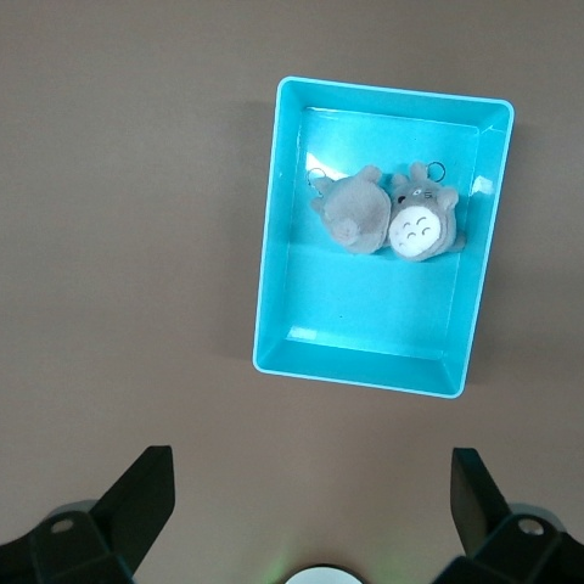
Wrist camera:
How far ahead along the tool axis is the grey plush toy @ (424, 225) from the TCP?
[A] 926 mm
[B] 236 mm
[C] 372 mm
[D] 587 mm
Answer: [C]
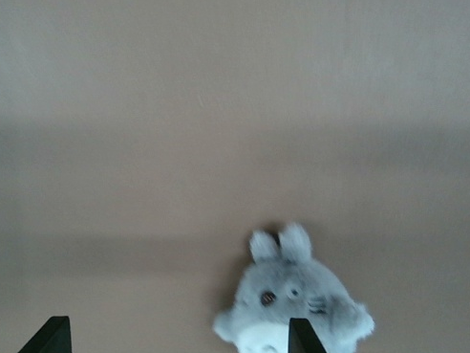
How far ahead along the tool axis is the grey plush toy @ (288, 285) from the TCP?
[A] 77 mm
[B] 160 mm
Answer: [A]
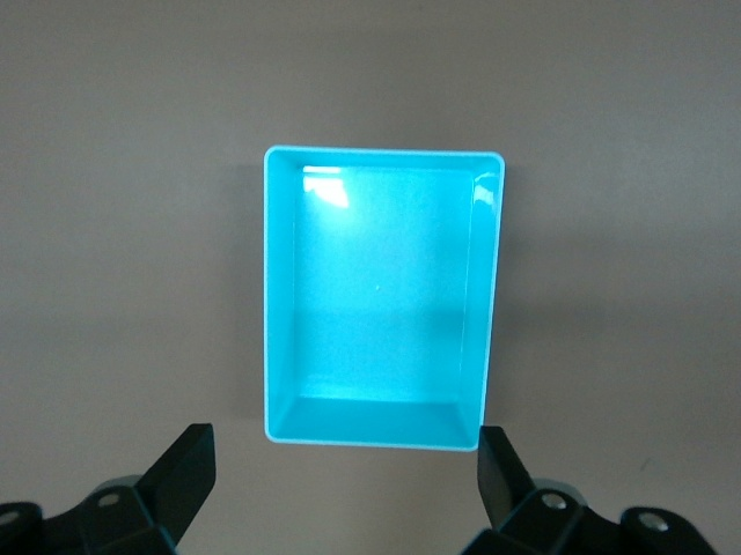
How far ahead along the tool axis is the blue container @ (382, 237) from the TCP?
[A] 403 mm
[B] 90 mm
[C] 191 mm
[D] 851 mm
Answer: [A]
